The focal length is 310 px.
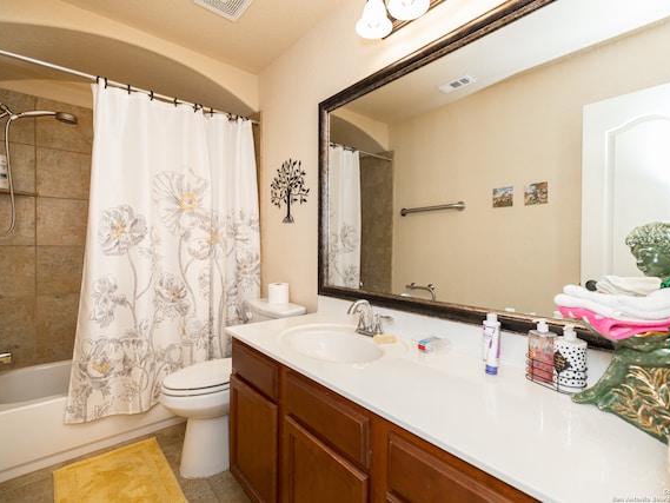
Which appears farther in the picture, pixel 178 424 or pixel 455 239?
pixel 178 424

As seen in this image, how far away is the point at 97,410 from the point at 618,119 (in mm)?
2602

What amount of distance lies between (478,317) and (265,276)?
1.63m

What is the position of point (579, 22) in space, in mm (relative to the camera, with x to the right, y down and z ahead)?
(708, -661, 910)

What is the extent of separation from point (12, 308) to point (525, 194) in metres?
3.09

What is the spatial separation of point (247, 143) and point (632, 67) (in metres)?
2.04

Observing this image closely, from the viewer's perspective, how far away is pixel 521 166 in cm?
105

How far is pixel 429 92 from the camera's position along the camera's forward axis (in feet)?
4.27

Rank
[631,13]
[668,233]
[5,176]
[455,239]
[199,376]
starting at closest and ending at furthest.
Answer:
[668,233]
[631,13]
[455,239]
[199,376]
[5,176]

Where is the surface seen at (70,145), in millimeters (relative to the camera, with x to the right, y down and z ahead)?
(-1982, -794, 2358)

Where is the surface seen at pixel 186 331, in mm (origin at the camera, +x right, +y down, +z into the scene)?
(-944, 508, 2006)

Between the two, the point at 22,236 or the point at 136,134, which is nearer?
the point at 136,134

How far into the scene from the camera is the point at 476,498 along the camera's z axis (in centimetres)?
59

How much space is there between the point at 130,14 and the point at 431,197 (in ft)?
6.42

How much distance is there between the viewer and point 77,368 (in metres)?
1.70

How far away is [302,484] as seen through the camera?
1.04 m

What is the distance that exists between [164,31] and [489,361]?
2433 millimetres

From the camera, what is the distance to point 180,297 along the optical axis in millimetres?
1982

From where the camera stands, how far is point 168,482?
1574mm

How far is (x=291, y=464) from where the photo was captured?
3.59 ft

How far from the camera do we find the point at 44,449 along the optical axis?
166 centimetres

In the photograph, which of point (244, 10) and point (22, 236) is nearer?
point (244, 10)

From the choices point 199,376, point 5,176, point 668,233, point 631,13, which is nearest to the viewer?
point 668,233
